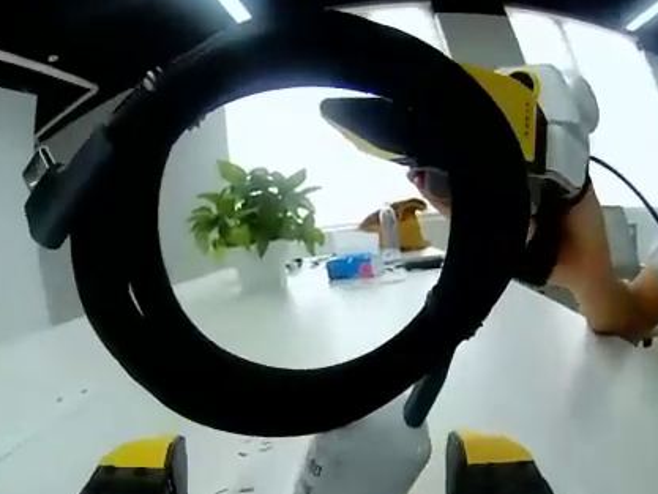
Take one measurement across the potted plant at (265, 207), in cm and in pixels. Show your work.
Real size ≈ 32.0 cm
Opposite edges: (221, 256), (301, 169)
Size in pixels = √((301 - 221)² + (256 - 169)²) = 118 px
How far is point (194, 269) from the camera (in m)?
2.396
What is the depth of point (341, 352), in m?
0.362
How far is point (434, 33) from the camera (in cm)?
183.6
